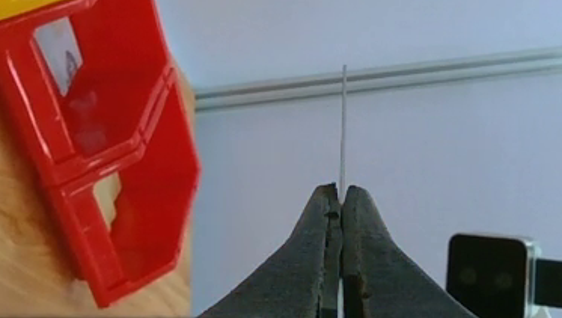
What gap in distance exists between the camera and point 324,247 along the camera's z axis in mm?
105

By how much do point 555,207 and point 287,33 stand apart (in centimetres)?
43.9

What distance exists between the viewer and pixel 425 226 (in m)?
0.884

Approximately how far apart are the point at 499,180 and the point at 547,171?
7.1 centimetres

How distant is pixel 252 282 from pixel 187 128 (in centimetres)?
54.9

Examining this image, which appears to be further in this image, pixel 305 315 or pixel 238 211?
pixel 238 211

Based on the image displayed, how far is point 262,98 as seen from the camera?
1006 millimetres

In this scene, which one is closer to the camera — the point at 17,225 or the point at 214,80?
the point at 17,225

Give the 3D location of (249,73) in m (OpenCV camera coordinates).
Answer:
(-0.045, -0.128, 0.974)

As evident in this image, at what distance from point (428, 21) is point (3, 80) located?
60.8 cm

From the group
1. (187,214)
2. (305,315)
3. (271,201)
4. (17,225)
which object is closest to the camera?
(305,315)

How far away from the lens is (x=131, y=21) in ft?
1.860

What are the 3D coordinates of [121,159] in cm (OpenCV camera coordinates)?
(-11.5, -0.1, 48.9)

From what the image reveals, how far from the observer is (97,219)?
19.70 inches

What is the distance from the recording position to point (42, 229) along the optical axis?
0.510 m

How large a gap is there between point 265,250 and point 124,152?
45.0 cm

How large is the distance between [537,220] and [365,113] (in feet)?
0.956

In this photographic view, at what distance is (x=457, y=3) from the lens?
2.777 ft

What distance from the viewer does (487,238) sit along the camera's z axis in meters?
0.318

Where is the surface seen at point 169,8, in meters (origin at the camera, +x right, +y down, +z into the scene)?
(-0.139, -0.191, 0.831)

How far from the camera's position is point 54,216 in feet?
1.737

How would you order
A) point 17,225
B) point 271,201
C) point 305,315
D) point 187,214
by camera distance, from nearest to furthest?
point 305,315 → point 17,225 → point 187,214 → point 271,201

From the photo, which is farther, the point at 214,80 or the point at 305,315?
the point at 214,80
